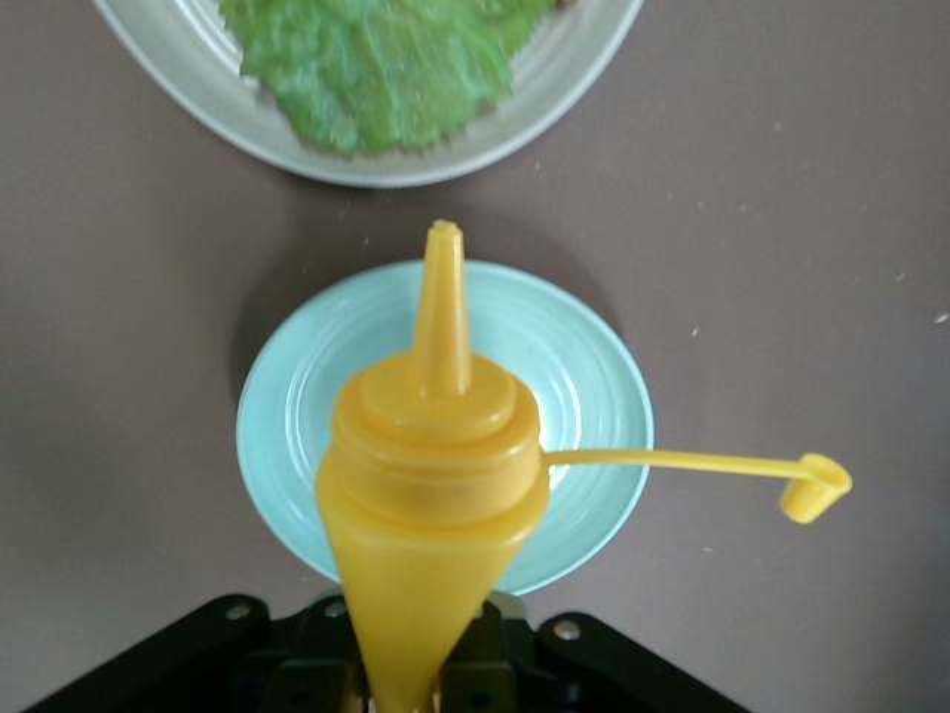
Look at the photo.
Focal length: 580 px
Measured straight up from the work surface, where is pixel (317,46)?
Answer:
~1.6 inches.
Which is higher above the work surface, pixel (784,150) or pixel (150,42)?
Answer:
Pixel (150,42).
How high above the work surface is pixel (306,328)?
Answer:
~0.9 inches.
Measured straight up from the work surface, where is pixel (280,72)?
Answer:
~1.5 inches.
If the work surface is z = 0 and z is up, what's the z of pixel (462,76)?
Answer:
~1.3 inches.
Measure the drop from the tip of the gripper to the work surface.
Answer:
~5.3 inches.
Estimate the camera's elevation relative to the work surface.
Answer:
~10.1 inches.
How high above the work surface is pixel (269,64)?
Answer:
~1.5 inches.
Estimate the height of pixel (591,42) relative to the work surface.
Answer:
~0.8 inches.
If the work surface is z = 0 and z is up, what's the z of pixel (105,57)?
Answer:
~0.0 inches.
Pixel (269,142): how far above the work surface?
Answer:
~0.8 inches.
